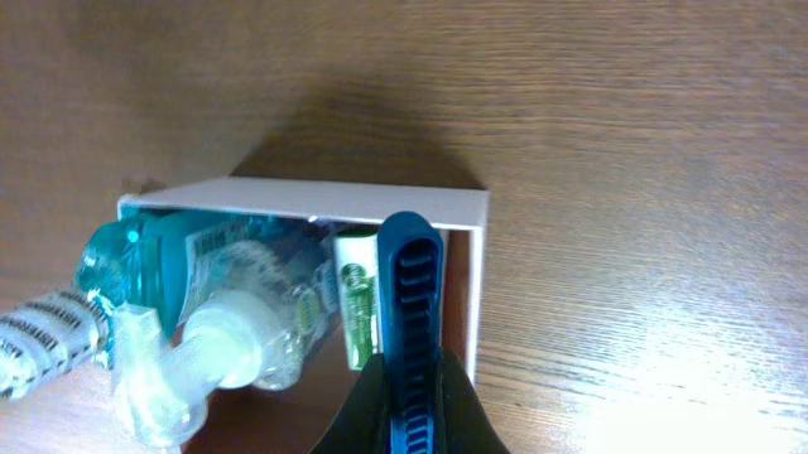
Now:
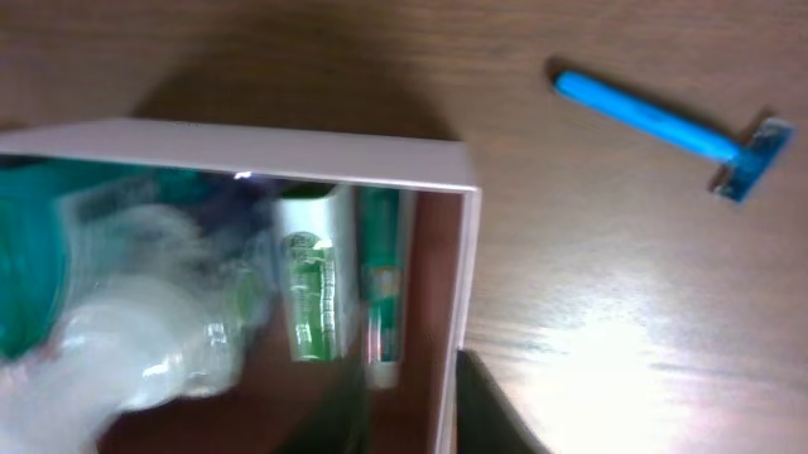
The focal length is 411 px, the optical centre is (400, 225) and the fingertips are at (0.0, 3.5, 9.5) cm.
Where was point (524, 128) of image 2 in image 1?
[540, 176]
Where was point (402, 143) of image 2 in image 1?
[435, 192]
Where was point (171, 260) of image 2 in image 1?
[257, 281]
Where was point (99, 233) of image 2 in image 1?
[210, 261]
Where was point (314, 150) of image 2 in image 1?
[364, 200]
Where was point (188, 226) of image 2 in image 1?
[269, 256]
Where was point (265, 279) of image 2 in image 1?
[323, 300]
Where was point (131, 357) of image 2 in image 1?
[229, 348]
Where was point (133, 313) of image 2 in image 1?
[231, 316]
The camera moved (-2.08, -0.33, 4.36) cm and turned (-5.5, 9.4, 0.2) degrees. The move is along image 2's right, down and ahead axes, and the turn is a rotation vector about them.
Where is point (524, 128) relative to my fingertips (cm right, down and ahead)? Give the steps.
Same point in image 1: (540, 176)
Lens distortion: small
Corrected for the turn = (540, 176) rotated by (5.5, -9.4, -0.2) degrees = (469, 138)
Shift in x = 469 - 524 = -55 px
Pixels from centre = 469 - 400 = 69 px
Depth = (focal length * move right - pixels from centre * move ahead) / shift = (411 * (-2.08) - 69 * 4.36) / (-55) = (-854.88 - 300.84) / (-55) = -1155.72 / (-55) = 21.0 cm
Right of the camera = (x - centre x) * depth / focal length = (524 - 400) * 21.0 / 411 = 6.3 cm
Down from the camera = (y - centre y) * depth / focal length = (128 - 225) * 21.0 / 411 = -5.0 cm
Offset = (right, down, depth) - fingertips = (6.3, -5.0, 21.0) - (0.0, 3.5, 9.5) = (6.3, -8.5, 11.5) cm
Between the fingers? no
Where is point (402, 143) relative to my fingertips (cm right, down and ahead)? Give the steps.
Same point in image 1: (435, 192)
Lens distortion: small
Corrected for the turn = (435, 192) rotated by (5.5, -9.4, -0.2) degrees = (367, 152)
Shift in x = 367 - 402 = -35 px
Pixels from centre = 367 - 400 = -33 px
Depth = (focal length * move right - pixels from centre * move ahead) / shift = (411 * (-2.08) - (-33) * 4.36) / (-35) = (-854.88 - (-143.88)) / (-35) = -711 / (-35) = 20.3 cm
Right of the camera = (x - centre x) * depth / focal length = (402 - 400) * 20.3 / 411 = 0.1 cm
Down from the camera = (y - centre y) * depth / focal length = (143 - 225) * 20.3 / 411 = -4.1 cm
Offset = (right, down, depth) - fingertips = (0.1, -4.1, 20.3) - (0.0, 3.5, 9.5) = (0.1, -7.6, 10.8) cm
Between the fingers? no
